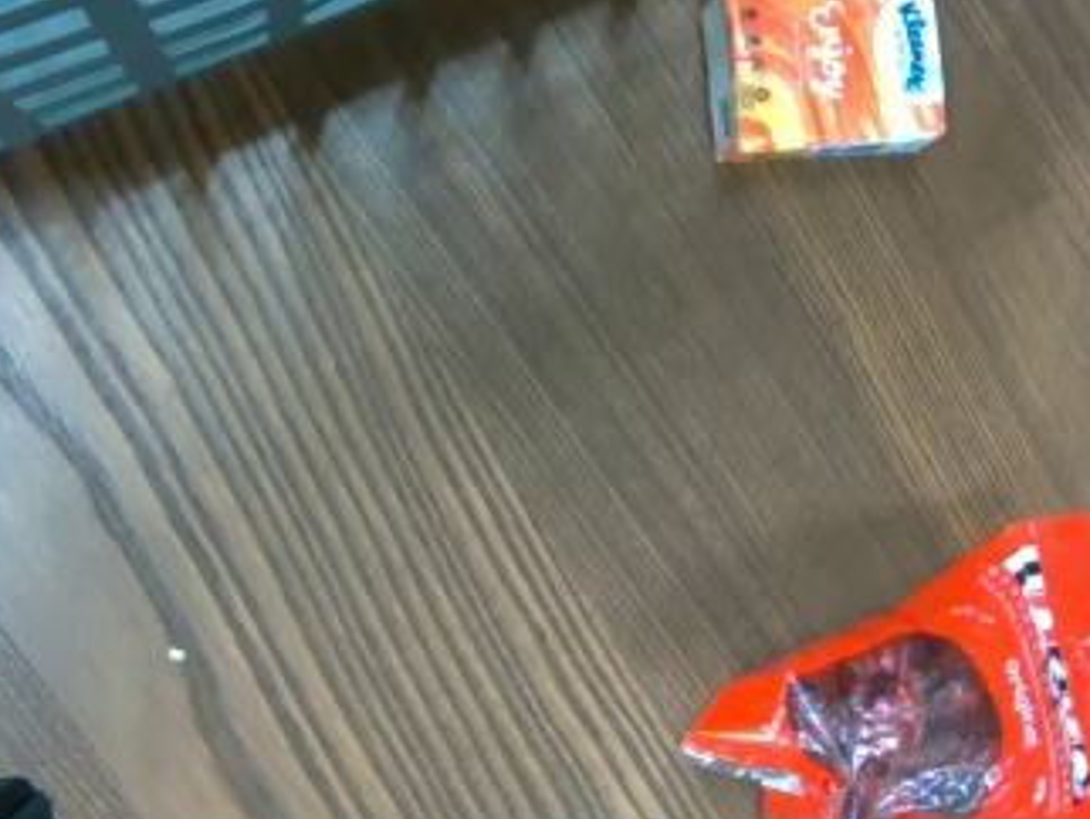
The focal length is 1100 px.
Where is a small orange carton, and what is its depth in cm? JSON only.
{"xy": [824, 45], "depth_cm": 35.0}
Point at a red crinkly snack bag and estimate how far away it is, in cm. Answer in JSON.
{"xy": [935, 732], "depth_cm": 34.3}
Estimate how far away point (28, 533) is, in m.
0.327
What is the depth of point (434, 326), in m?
0.352
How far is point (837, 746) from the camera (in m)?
0.338
